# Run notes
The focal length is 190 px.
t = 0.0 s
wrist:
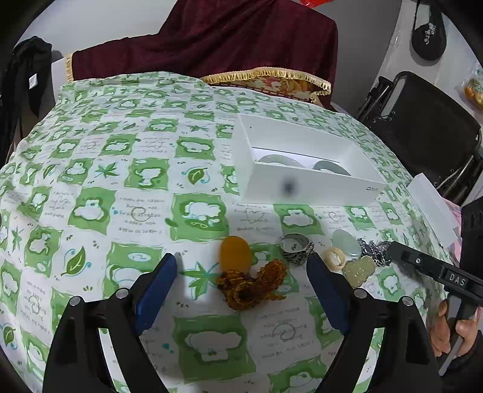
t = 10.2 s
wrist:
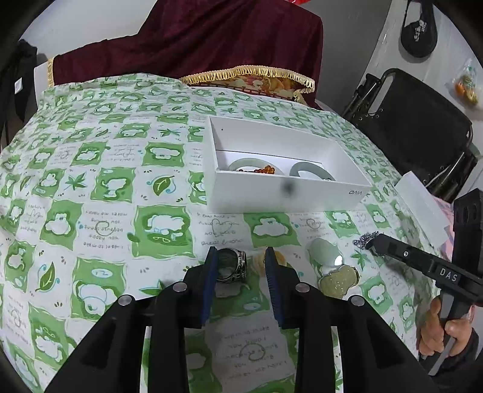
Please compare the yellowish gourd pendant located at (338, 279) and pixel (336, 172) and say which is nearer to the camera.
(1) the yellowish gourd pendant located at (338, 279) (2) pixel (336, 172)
1
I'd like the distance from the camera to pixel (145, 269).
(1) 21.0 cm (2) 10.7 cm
2
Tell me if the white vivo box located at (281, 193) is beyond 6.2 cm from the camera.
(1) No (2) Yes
2
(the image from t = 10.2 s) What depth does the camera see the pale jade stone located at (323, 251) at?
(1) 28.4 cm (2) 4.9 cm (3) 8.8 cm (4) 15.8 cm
4
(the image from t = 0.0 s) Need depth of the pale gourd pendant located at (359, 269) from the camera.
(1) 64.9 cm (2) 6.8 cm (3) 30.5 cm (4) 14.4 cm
4
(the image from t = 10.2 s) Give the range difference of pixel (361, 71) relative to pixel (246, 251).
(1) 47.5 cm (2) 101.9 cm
1
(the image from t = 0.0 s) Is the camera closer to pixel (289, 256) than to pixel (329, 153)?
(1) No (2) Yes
2
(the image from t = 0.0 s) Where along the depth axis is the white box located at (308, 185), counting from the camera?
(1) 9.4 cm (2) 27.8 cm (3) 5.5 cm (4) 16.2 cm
4
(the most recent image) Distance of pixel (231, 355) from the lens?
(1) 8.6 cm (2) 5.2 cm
1
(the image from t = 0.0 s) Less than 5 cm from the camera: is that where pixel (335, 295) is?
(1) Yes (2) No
2
